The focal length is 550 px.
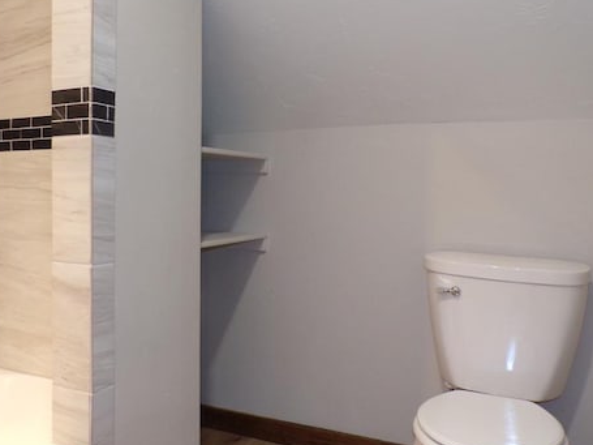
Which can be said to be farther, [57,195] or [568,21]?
[568,21]

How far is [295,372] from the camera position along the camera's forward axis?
2.36m

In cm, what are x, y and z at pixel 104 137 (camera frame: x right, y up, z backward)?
(-47, 21, -134)

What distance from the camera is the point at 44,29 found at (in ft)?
5.77

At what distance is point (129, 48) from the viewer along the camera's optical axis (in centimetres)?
141

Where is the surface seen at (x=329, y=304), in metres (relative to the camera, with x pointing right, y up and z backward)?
(0.13, -0.33, -2.29)

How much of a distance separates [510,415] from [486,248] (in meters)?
0.61

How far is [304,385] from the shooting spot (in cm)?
235

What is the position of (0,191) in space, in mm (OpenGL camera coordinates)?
(-1023, 108, -1870)

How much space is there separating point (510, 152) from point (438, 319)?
2.10 feet

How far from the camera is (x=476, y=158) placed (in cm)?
201

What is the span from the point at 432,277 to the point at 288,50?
92cm

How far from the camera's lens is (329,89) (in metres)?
2.04

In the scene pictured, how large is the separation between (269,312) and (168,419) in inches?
31.5

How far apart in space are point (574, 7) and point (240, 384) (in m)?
1.91

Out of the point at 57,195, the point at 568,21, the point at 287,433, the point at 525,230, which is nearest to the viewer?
the point at 57,195

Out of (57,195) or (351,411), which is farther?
(351,411)

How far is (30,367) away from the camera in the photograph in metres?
1.87

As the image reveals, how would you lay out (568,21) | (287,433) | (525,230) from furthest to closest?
(287,433) → (525,230) → (568,21)

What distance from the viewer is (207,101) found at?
227cm

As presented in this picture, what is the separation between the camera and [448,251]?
6.63 feet

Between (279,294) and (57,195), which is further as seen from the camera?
(279,294)

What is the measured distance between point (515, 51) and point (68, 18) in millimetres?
1317
